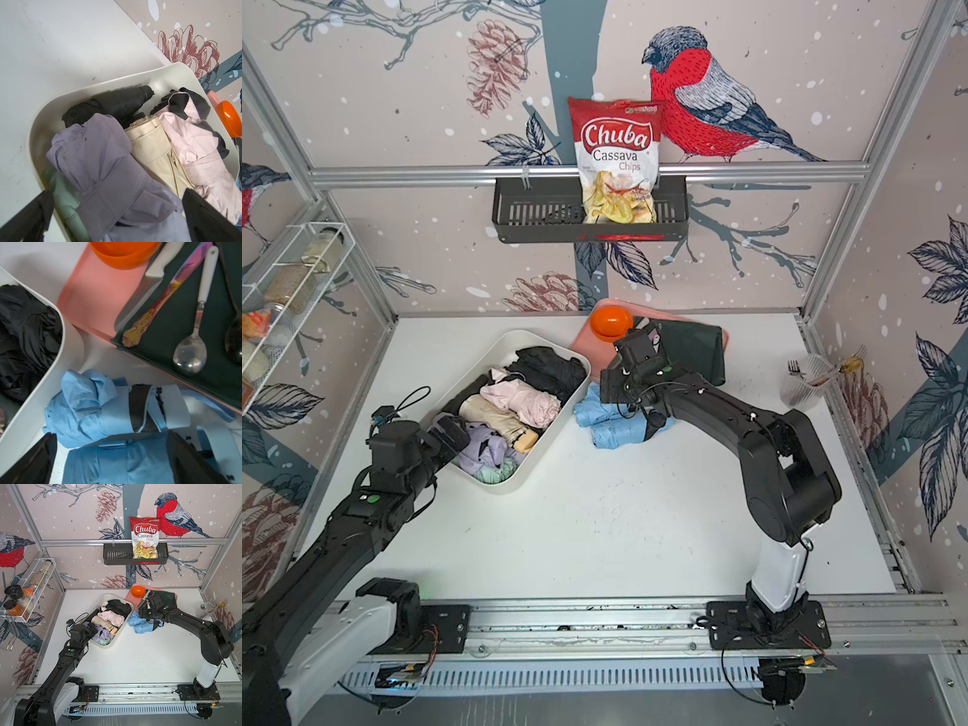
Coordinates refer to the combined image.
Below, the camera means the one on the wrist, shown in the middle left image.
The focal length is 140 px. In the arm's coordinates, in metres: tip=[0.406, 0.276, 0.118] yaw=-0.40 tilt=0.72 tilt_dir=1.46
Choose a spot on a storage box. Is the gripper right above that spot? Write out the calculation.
Storage box: at (71, 347)
Spot straight below the gripper: (121, 423)
Error right in the picture ≈ -0.060 m
Error up in the picture ≈ 0.081 m
Picture right, in the arm's axes = (cos(yaw), sin(yaw)) = (cos(-0.40), sin(-0.40)) = (0.921, -0.389)
Picture up, in the arm's axes = (-sin(yaw), cos(yaw)) = (0.389, 0.921)
Move = error right × picture right + error up × picture up = -0.060 × (0.921, -0.389) + 0.081 × (0.389, 0.921) = (-0.024, 0.098) m
Goal = tip + move = (0.406, 0.276) + (-0.024, 0.098) = (0.382, 0.374) m
Length of the move = √((-0.024)² + 0.098²) = 0.101 m
Lined up (within 0.02 m)? 0.101 ≥ 0.02, so no
